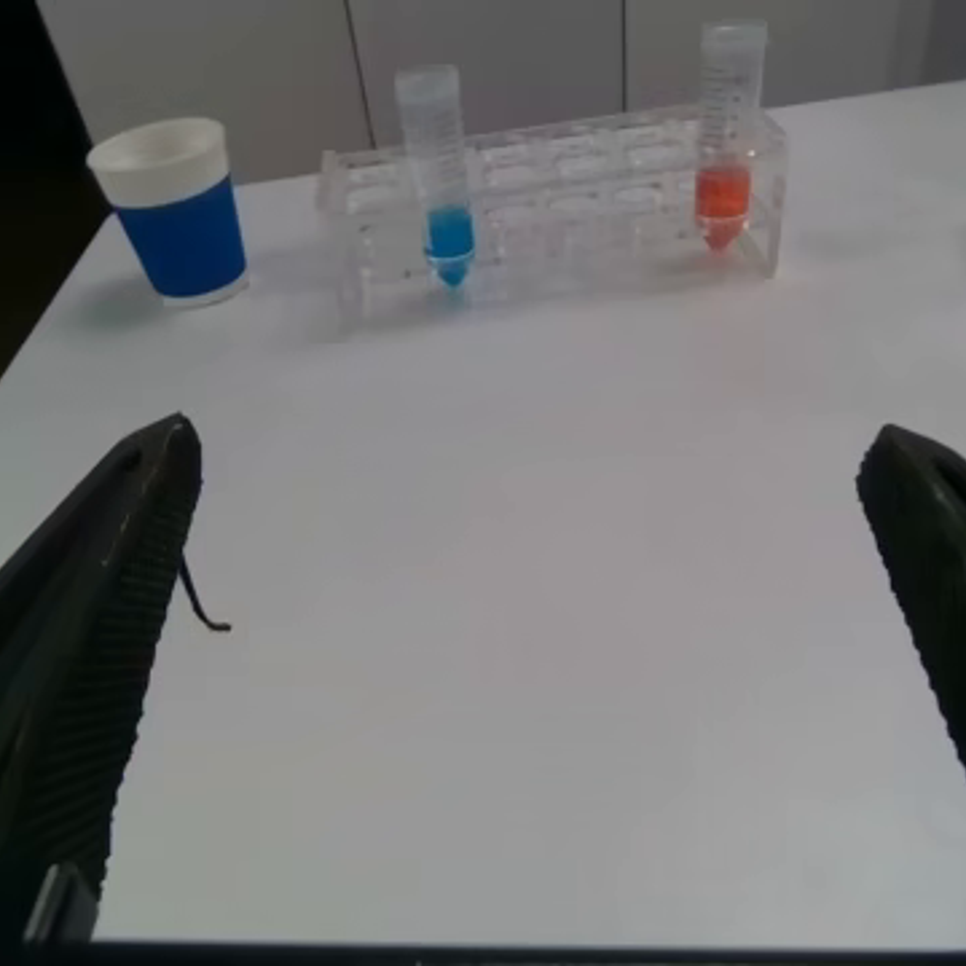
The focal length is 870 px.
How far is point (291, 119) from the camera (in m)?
1.276
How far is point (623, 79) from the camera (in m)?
1.300
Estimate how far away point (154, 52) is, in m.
1.168
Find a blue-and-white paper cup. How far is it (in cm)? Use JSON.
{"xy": [162, 170], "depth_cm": 46.4}
